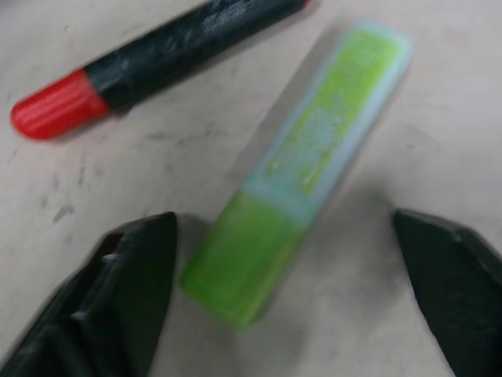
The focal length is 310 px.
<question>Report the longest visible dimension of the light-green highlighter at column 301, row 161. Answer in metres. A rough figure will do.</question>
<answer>0.11 metres</answer>
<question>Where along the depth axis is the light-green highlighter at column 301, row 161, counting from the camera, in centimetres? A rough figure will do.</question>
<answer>10 centimetres</answer>
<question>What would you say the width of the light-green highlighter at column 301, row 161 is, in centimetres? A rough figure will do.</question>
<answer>2 centimetres</answer>
